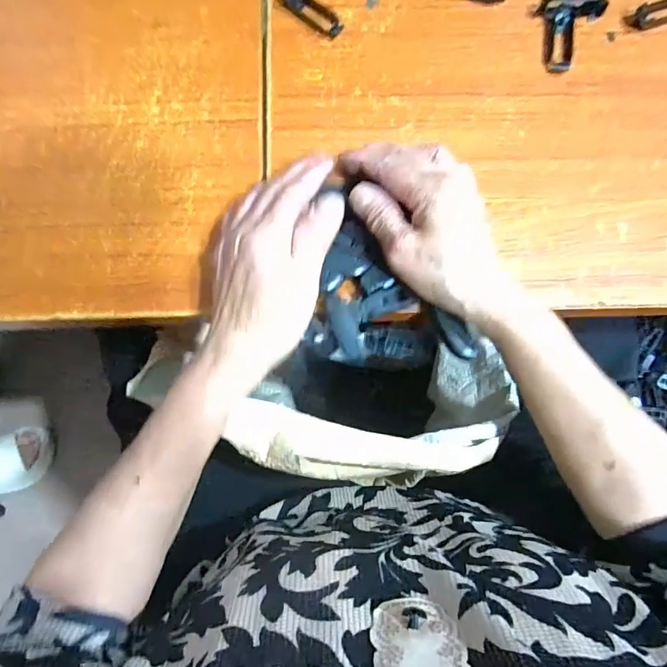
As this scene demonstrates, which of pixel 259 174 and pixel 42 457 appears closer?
pixel 259 174

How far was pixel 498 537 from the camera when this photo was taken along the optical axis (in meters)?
0.271

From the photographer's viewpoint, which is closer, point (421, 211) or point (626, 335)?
point (421, 211)

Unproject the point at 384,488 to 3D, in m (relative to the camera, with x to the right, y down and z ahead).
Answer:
(0.043, 0.131, 0.376)

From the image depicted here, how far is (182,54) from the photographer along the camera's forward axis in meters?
0.385

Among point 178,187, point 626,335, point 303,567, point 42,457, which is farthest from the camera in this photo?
point 42,457

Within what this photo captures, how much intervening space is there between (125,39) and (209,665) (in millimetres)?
451

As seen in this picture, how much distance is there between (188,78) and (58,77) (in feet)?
0.346

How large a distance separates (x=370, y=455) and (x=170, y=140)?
11.53 inches

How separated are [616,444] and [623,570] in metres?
0.081

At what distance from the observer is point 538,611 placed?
20.5cm

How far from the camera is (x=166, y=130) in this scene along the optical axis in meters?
0.372

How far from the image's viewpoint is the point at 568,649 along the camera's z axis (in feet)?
0.608

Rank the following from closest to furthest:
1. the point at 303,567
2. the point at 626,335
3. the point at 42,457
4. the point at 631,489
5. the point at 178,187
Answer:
1. the point at 303,567
2. the point at 631,489
3. the point at 178,187
4. the point at 626,335
5. the point at 42,457

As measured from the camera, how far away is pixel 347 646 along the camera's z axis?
0.640 feet

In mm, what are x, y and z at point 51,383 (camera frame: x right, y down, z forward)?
(-550, 99, 897)

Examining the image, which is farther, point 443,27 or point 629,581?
point 443,27

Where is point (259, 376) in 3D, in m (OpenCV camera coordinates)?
(-0.048, 0.029, 0.299)

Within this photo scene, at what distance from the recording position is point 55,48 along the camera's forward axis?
15.39 inches

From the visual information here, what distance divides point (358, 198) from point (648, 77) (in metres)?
0.279

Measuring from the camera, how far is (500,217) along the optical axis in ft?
1.174

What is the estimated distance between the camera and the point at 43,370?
89.4 cm

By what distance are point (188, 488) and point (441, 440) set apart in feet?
0.629
